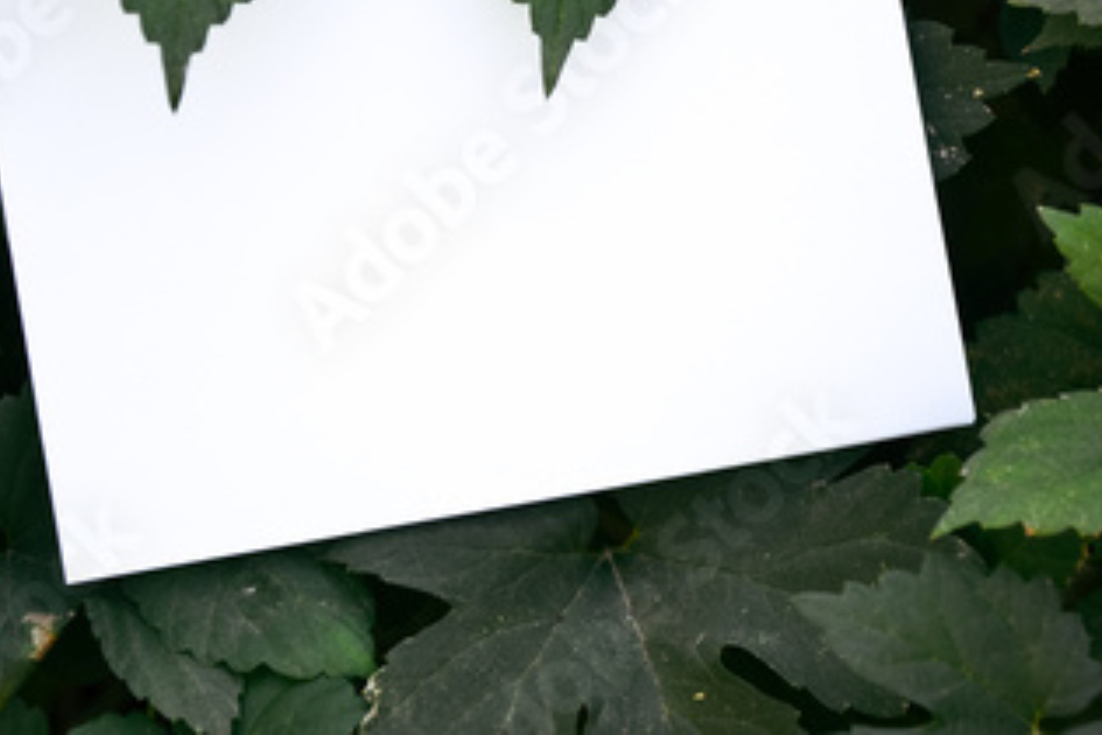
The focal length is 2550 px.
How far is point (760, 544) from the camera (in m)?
0.595
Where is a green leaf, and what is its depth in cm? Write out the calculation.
Position in the image: (634, 603)
Edges: (376, 673), (921, 554)
Span in the image = √((921 − 376)² + (673 − 554)²) = 558 px
Actual span ≈ 13.0 cm
Depth = focal length × actual span ÷ span in the image = 2550 × 13.0 ÷ 558 = 59.4 cm
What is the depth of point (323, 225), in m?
0.588
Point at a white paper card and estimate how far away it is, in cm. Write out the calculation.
Position in the image: (463, 218)
Edges: (22, 281), (918, 148)
Span in the image = √((918 − 22)² + (281 − 148)²) = 906 px
Actual span ≈ 20.9 cm
Depth = focal length × actual span ÷ span in the image = 2550 × 20.9 ÷ 906 = 58.8 cm
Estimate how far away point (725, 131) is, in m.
0.592
